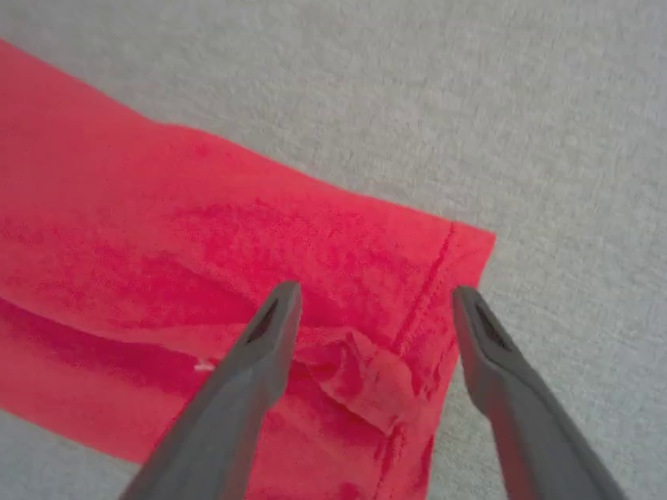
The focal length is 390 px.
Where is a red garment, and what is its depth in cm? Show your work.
Pixel: (82, 237)
Edge pixels: (60, 433), (187, 128)
Size in the image = sqrt((187 - 60)**2 + (433 - 128)**2) = 330 px
Physical size ~ 13.3 cm
Depth = focal length * physical size / size in the image = 390 * 13.3 / 330 = 15.7 cm
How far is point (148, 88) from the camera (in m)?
0.172
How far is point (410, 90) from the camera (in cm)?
17.3
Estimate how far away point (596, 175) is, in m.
0.166
